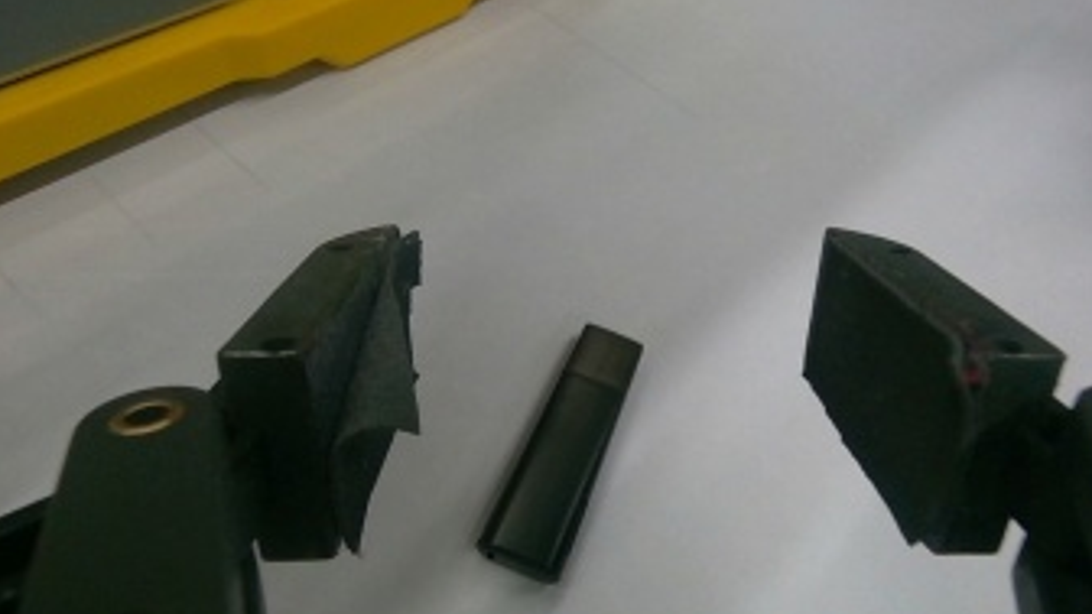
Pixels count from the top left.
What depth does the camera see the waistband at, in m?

Not visible.

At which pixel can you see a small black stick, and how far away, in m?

x=563, y=449, 0.152 m

